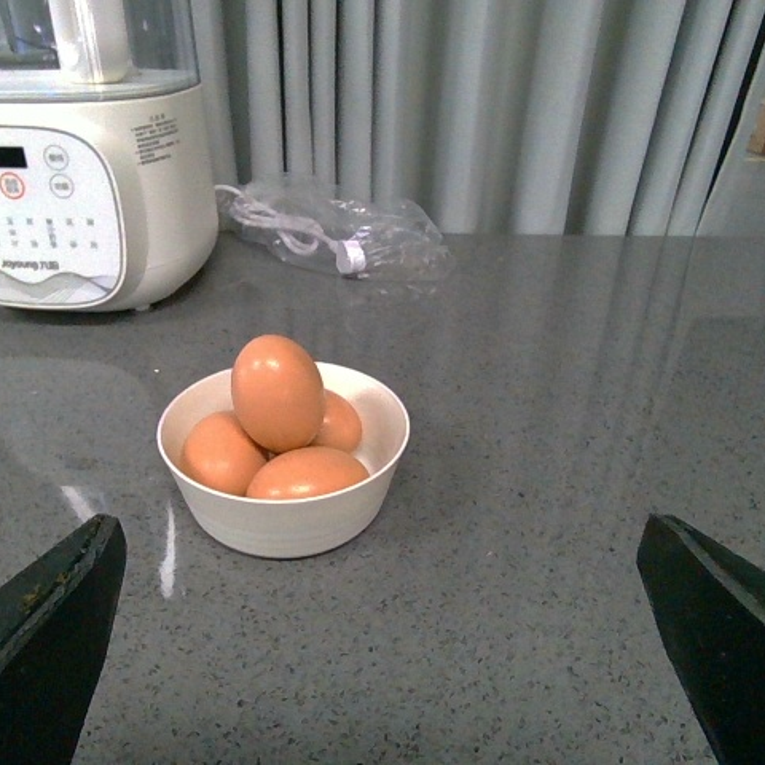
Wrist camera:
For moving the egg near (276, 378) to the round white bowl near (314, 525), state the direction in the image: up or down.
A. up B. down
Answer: B
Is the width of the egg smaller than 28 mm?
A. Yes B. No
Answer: B
